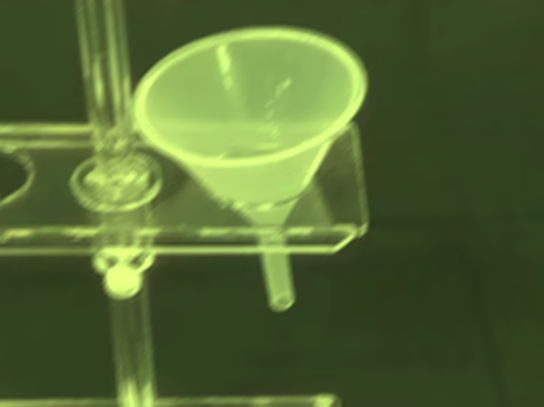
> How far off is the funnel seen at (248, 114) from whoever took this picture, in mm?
Approx. 527 millimeters.
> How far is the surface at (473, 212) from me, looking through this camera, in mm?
Approx. 802 millimeters.
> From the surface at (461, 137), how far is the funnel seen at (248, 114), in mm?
Approx. 366 millimeters.
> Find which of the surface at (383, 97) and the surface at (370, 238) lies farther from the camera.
The surface at (383, 97).
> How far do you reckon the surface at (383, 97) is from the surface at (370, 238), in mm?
Approx. 158 millimeters.
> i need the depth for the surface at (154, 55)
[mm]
Approx. 942 millimeters.
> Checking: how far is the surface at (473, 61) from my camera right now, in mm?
Approx. 945 millimeters.
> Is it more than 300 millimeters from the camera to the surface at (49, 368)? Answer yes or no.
Yes.
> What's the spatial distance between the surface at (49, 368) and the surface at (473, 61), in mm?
Approx. 419 millimeters.
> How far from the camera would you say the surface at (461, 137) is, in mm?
Approx. 866 millimeters.
